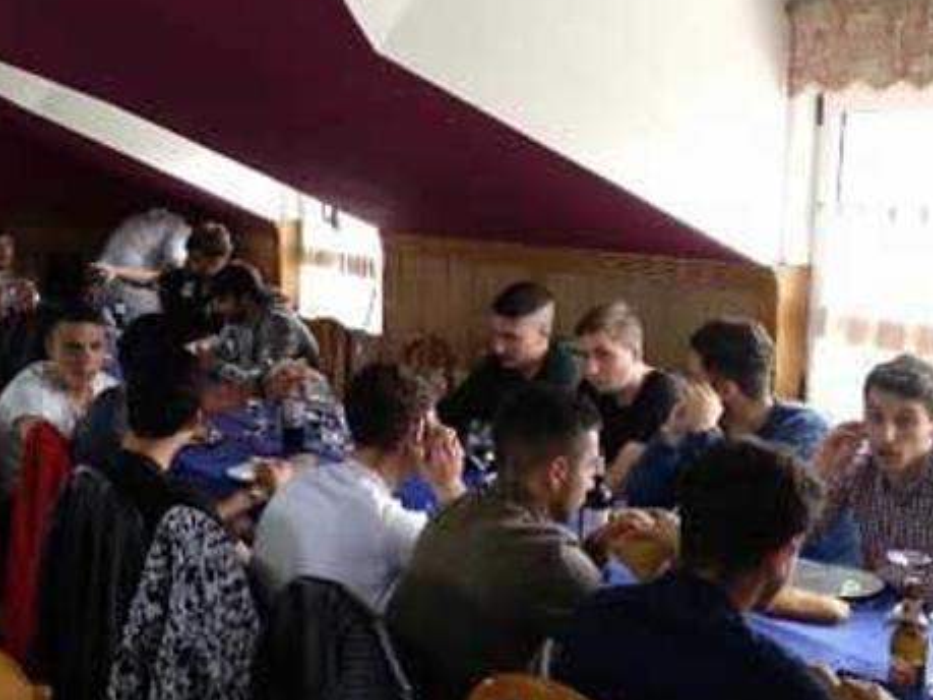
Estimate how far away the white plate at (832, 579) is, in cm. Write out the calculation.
Edges: (793, 571), (884, 590)
Physical size ≈ 16.7 cm
Size in the image = √((884 − 793)² + (590 − 571)²) = 93 px
Focal length ≈ 1450 px
Distance from the camera = focal length × physical size / size in the image = 1450 × 16.7 / 93 = 260.4 cm
